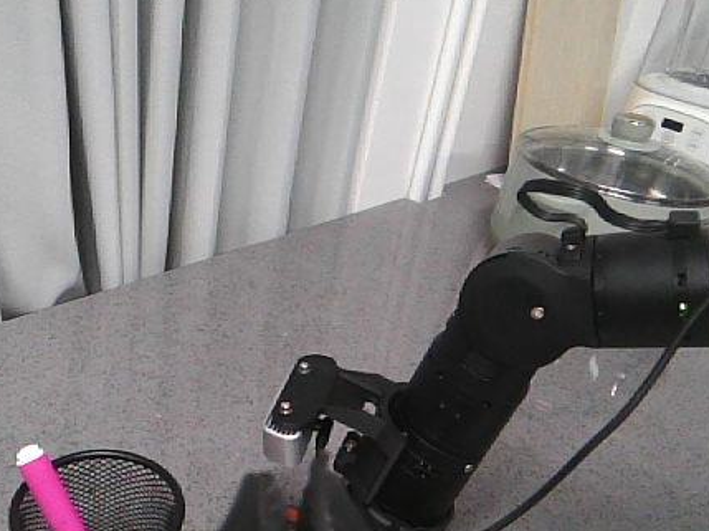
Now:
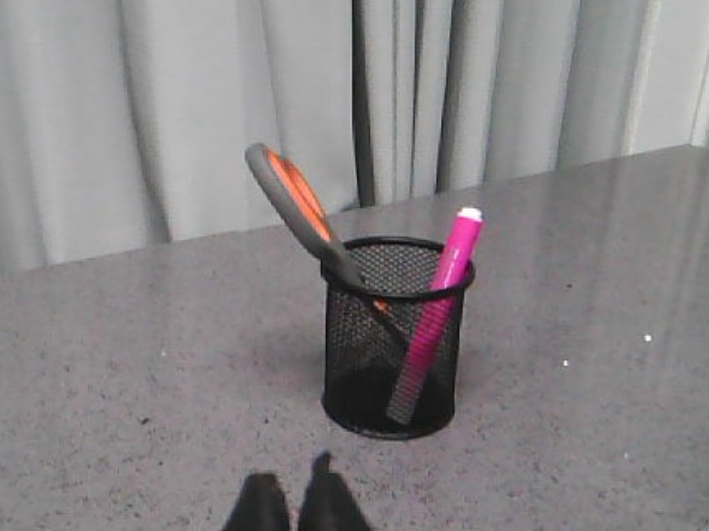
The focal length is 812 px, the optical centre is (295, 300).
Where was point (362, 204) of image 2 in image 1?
[87, 285]
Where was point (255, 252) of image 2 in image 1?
out of view
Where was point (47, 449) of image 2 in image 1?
out of view
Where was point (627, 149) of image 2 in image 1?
[353, 203]
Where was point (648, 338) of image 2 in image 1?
hidden
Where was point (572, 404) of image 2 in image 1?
out of view
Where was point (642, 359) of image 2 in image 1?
hidden
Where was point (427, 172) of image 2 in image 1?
[156, 247]
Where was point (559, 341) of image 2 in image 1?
hidden
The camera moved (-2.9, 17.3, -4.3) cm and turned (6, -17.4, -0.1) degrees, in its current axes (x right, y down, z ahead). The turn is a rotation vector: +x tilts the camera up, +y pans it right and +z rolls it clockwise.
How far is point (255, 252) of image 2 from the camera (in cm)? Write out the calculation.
Match in image 1: out of view, so can't triangulate
Depth by eye ≈ 72.1 cm
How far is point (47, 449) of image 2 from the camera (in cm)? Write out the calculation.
Match in image 1: out of view, so can't triangulate
Depth by eye ≈ 46.0 cm
